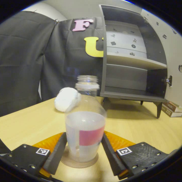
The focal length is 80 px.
Weighing point 121,123 against point 141,130 for camera distance, the nearer is point 141,130.
Weighing point 150,73 against point 134,94 for camera distance, the nearer is point 134,94.
Weighing the grey cabinet at 132,95 against point 30,45 for camera distance, the nearer is the grey cabinet at 132,95.
Weighing point 68,48 against point 23,139 for camera distance, the nearer is point 23,139.
The 3D distance between the grey cabinet at 132,95 and point 150,73 comes to 349 millimetres.
